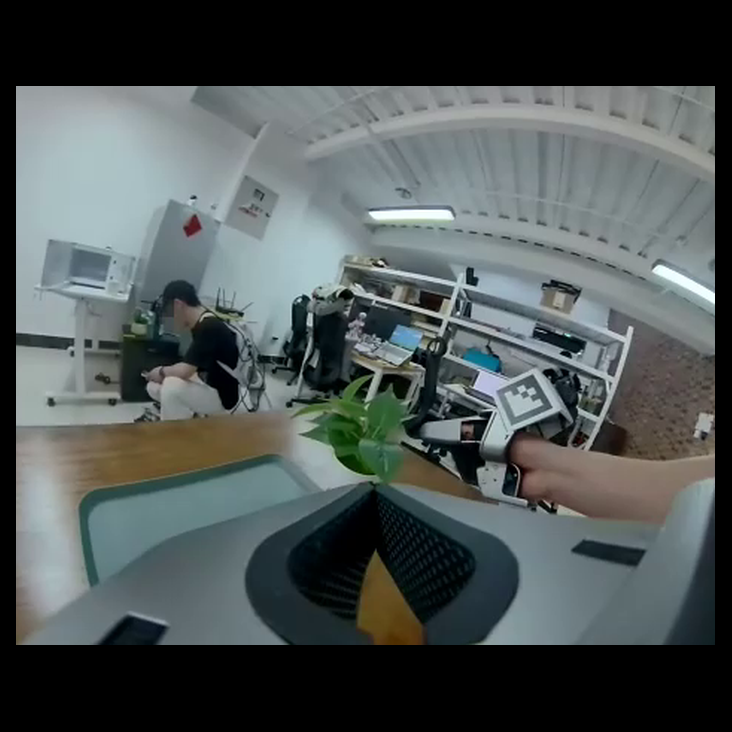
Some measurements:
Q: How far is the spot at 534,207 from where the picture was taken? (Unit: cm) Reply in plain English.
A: The distance from the camera to the spot at 534,207 is 192 cm.
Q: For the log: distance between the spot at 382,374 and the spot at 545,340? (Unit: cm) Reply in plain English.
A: The distance from the spot at 382,374 to the spot at 545,340 is 265 cm.
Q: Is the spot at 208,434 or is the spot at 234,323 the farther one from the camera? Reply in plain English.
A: Comparing the spot at 208,434 with the spot at 234,323, the object at greater depth is the spot at 234,323.
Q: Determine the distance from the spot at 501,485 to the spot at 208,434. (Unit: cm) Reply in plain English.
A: The distance separating the spot at 501,485 and the spot at 208,434 is roughly 50 cm.
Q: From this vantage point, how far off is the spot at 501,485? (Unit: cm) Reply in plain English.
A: The depth of the spot at 501,485 is 21 cm.
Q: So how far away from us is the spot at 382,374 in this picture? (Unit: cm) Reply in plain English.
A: In camera coordinates, the spot at 382,374 has a depth of 193 cm.
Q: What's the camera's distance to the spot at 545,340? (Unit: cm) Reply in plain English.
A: The spot at 545,340 sits 273 cm from the camera.
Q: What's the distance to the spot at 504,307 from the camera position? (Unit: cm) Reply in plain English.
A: The photo places the spot at 504,307 at a depth of 256 cm.
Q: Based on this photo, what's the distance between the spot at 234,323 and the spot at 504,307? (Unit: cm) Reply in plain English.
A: Measured in 3D, the distance from the spot at 234,323 to the spot at 504,307 is 292 cm.
